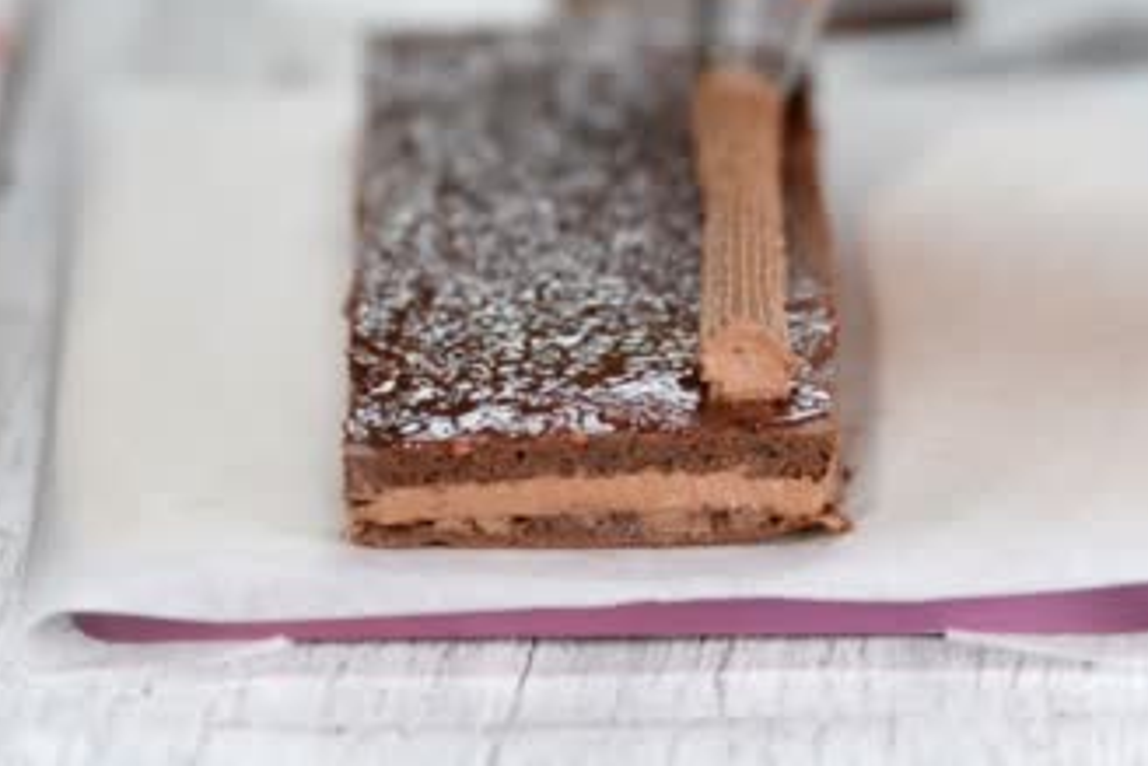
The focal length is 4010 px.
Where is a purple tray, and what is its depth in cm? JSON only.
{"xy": [705, 624], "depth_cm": 80.2}
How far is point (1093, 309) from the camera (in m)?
0.873
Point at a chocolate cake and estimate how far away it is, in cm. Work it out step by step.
Pixel: (561, 309)
Edges: (439, 36), (670, 543)
Size in the image = sqrt((670 - 439)^2 + (543 - 36)^2) = 557 px
Physical size: about 11.2 cm
Depth = focal length * physical size / size in the image = 4010 * 11.2 / 557 = 80.6 cm
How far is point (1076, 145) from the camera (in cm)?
92.5
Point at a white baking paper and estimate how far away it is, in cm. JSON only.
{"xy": [939, 379], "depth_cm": 84.9}
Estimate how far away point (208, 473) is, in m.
0.826
